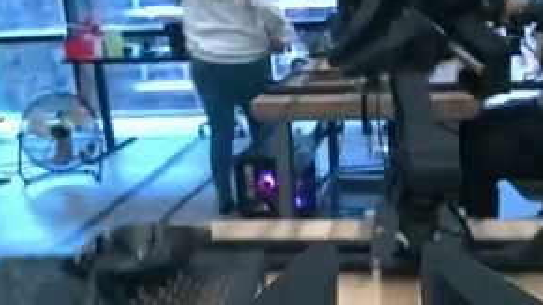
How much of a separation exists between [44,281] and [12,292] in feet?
0.080

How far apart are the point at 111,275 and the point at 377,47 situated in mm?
268

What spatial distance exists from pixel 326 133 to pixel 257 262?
2.845 m

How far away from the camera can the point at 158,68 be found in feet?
16.218

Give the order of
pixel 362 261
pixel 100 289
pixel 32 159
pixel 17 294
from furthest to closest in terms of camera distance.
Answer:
1. pixel 32 159
2. pixel 362 261
3. pixel 17 294
4. pixel 100 289

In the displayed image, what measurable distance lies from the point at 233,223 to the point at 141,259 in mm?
544

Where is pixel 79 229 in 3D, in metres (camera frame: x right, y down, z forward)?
(-1.050, 0.428, 3.452)

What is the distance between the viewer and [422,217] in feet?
2.478

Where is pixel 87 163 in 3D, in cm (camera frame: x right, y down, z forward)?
(-131.5, 8.6, 451.2)

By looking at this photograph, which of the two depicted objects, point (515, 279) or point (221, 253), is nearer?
point (221, 253)

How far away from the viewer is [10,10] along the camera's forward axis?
4900 millimetres

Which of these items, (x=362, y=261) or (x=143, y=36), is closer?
(x=362, y=261)

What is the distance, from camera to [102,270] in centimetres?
43.4

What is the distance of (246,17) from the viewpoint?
286.0cm

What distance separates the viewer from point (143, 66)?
494.6 centimetres

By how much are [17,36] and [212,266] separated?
4.941m

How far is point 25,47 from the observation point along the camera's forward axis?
194.17 inches

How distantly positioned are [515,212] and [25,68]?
3.957 meters

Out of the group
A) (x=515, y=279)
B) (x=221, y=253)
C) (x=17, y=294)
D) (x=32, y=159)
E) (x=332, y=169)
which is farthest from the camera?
(x=32, y=159)

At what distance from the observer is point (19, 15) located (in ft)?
16.075

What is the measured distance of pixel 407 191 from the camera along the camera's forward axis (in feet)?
2.385

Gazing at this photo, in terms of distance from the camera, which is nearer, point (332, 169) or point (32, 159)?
point (332, 169)

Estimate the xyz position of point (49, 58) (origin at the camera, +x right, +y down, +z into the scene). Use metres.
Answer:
(-1.715, -0.726, 4.925)
